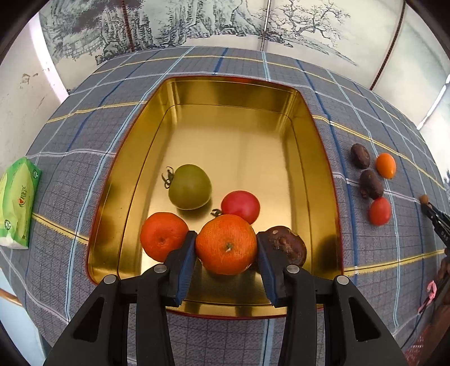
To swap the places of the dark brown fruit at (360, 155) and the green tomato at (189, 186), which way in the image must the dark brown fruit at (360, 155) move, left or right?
left
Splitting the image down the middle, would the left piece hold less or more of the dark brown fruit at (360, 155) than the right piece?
less
